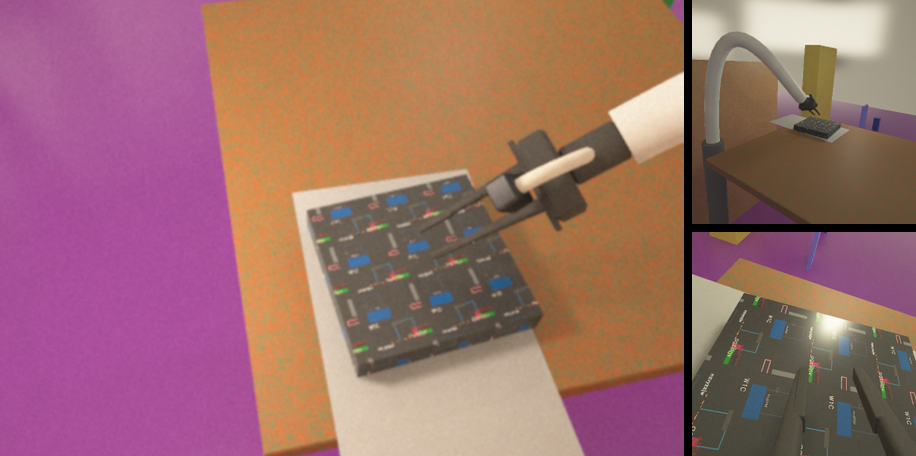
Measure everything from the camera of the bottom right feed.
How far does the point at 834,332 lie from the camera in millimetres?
192

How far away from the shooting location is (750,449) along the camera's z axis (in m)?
0.122

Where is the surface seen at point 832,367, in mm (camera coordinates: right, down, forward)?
(28, 22, 168)

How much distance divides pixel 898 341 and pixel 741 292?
0.217 m

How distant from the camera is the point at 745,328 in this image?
0.561ft

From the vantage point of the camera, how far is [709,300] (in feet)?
0.725

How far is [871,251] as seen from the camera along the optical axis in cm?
227.4

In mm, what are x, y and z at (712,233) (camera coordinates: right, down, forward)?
(-877, -1065, 1626)

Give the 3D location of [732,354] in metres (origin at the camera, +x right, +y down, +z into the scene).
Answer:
(-0.061, 0.008, 0.154)

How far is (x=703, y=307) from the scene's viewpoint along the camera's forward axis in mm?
213

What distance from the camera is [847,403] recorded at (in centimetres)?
15.2

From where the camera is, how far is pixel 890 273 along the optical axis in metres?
2.051

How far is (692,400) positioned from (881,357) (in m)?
0.175

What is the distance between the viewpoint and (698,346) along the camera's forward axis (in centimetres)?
18.6
